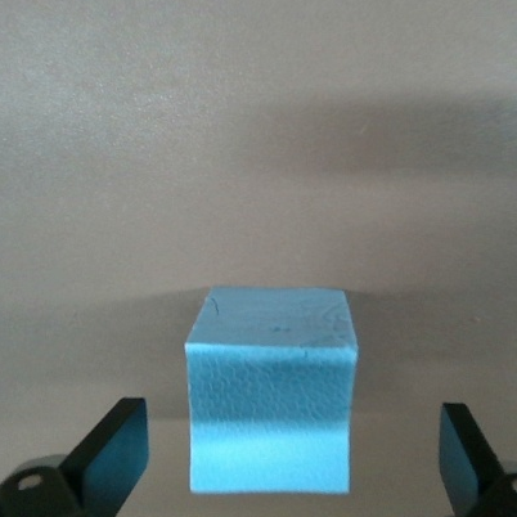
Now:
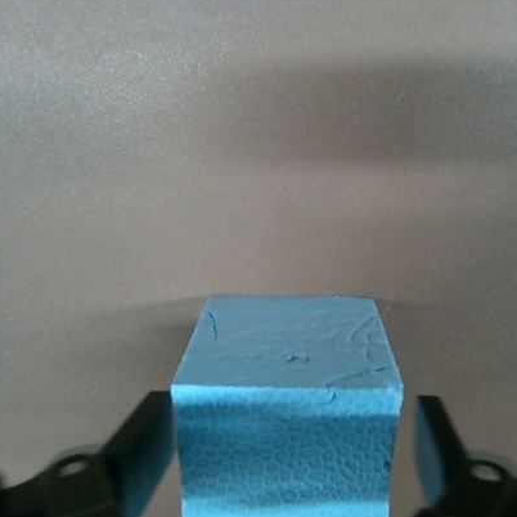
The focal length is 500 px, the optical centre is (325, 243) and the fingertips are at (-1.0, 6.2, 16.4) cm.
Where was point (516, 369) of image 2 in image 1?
[460, 349]
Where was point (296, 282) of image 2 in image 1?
[282, 276]
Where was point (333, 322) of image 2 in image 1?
[310, 305]
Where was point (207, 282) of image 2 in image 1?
[210, 276]
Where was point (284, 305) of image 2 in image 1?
[272, 293]
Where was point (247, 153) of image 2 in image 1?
[245, 173]
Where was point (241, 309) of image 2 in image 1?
[237, 296]
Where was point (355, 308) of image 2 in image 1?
[328, 296]
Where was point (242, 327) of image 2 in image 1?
[238, 308]
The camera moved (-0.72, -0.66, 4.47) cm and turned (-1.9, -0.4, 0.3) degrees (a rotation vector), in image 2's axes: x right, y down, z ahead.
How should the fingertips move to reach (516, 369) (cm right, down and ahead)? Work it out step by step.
Match in image 1: (460, 349)
Lens distortion: small
With the camera's turn undone = (460, 349) rotated by (1.9, 0.4, -0.3) degrees = (463, 331)
Disparity in x = 463 - 516 = -53 px
Pixels from centre = 463 - 325 = 138 px
Depth = (focal length * move right - pixels from centre * move ahead) / disparity = (500 * (-0.72) - 138 * 4.47) / (-53) = (-360 - 616.86) / (-53) = -976.86 / (-53) = 18.4 cm
Right of the camera = (x - centre x) * depth / focal length = (516 - 325) * 18.4 / 500 = 7.0 cm
Down from the camera = (y - centre y) * depth / focal length = (369 - 243) * 18.4 / 500 = 4.6 cm
From the fingertips = (right, down, depth) - fingertips = (7.0, 4.6, 18.4) - (-1.0, 6.2, 16.4) = (8.0, -1.6, 2.0) cm
Would the fingertips close on that exact spot? no
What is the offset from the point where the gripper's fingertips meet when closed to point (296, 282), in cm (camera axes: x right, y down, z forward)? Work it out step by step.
Match in image 1: (282, 276)
Lens distortion: small
With the camera's turn undone = (282, 276) rotated by (1.9, 0.4, -0.3) degrees = (286, 260)
Disparity in y = 260 - 282 = -22 px
Pixels from centre = 260 - 243 = 17 px
Depth = (focal length * move down - pixels from centre * move ahead) / disparity = (500 * (-0.66) - 17 * 4.47) / (-22) = (-330 - 75.99) / (-22) = -405.99 / (-22) = 18.5 cm
Right of the camera = (x - centre x) * depth / focal length = (296 - 325) * 18.5 / 500 = -1.1 cm
Down from the camera = (y - centre y) * depth / focal length = (282 - 243) * 18.5 / 500 = 1.4 cm
From the fingertips = (right, down, depth) - fingertips = (-1.1, 1.4, 18.5) - (-1.0, 6.2, 16.4) = (-0.1, -4.8, 2.1) cm
Would the fingertips close on that exact spot? no
